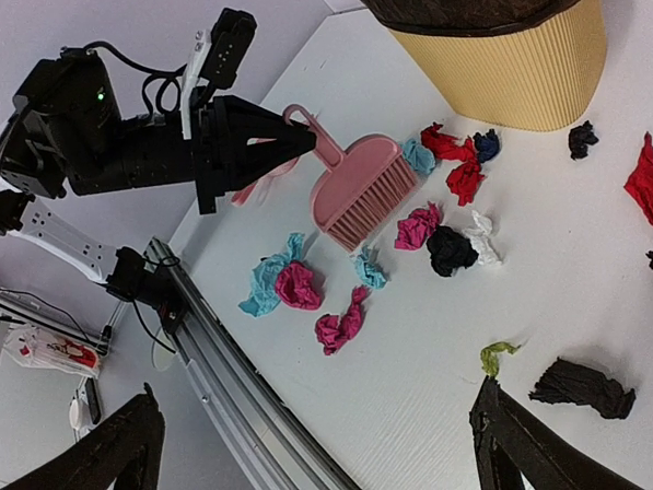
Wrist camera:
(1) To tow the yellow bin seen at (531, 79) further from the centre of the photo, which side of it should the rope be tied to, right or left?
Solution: right
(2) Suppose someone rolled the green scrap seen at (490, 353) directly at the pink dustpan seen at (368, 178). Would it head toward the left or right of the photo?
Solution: left
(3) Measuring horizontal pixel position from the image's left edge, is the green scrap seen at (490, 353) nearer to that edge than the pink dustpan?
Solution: no
